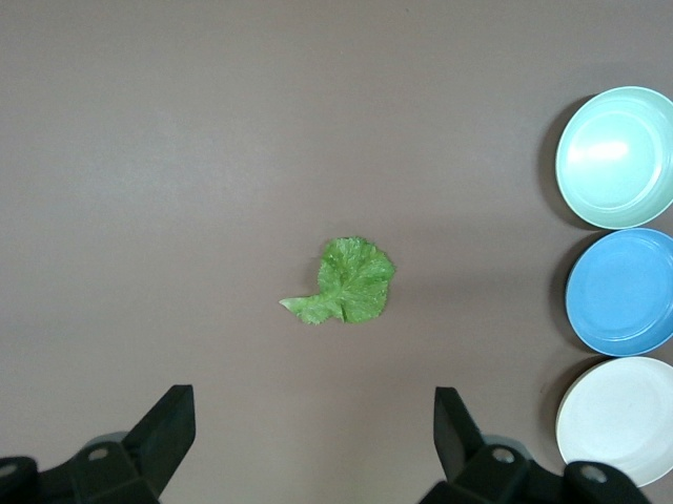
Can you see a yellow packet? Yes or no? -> no
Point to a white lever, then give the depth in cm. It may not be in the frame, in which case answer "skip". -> skip
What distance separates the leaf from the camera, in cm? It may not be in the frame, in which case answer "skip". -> ~59.7 centimeters
